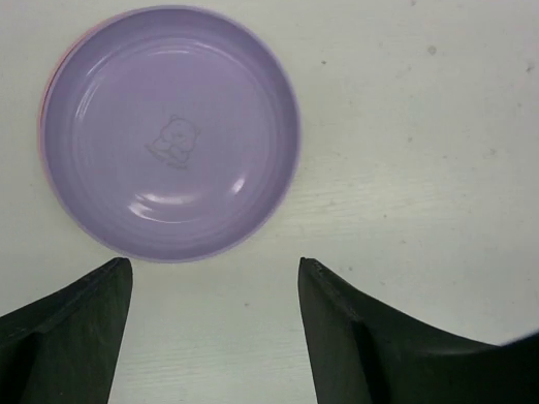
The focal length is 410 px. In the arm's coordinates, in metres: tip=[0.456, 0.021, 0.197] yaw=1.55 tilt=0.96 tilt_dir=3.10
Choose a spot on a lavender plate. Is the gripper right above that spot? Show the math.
Lavender plate: at (169, 135)
Going straight down, the gripper lands at: (216, 258)
Error right in the image ≈ -0.039 m
Error up in the image ≈ 0.103 m
Image right, in the arm's axes = (cos(yaw), sin(yaw)) = (cos(1.55), sin(1.55)) = (0.021, 1.000)
Image up, in the arm's axes = (-sin(yaw), cos(yaw)) = (-1.000, 0.021)
Move = error right * image right + error up * image up = -0.039 * (0.021, 1.000) + 0.103 * (-1.000, 0.021) = (-0.104, -0.037) m
New position = tip + move = (0.456, 0.021) + (-0.104, -0.037) = (0.352, -0.016) m
Length of the move = sqrt((-0.104)^2 + (-0.037)^2) = 0.110 m
Lined up (within 0.02 m)? 0.110 >= 0.02, so no
